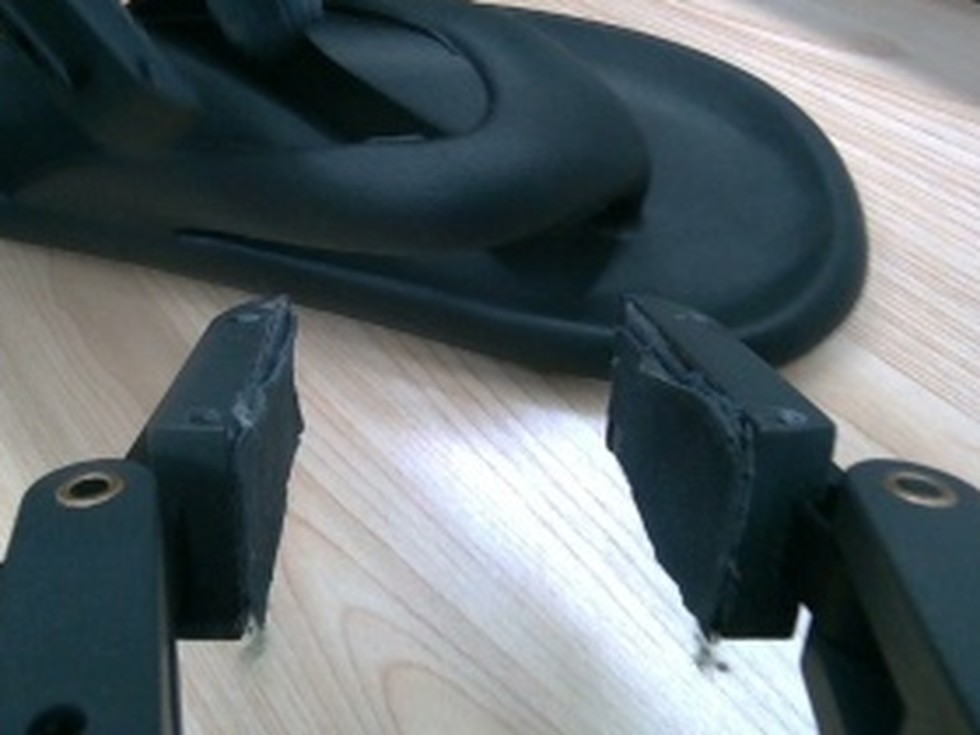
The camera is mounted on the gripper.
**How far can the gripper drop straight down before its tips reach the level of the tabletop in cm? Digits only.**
7.4

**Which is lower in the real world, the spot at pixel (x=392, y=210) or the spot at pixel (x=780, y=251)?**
spot at pixel (x=780, y=251)

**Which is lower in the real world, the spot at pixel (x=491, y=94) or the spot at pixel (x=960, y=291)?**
spot at pixel (x=960, y=291)

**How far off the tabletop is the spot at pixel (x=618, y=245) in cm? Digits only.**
1.8

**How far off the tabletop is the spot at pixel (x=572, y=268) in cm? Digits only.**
1.8

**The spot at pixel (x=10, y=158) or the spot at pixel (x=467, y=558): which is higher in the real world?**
spot at pixel (x=10, y=158)

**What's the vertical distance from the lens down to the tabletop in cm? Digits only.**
17.3

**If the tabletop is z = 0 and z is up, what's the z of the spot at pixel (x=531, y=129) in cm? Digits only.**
5.0

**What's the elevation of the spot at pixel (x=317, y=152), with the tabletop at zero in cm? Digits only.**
4.9

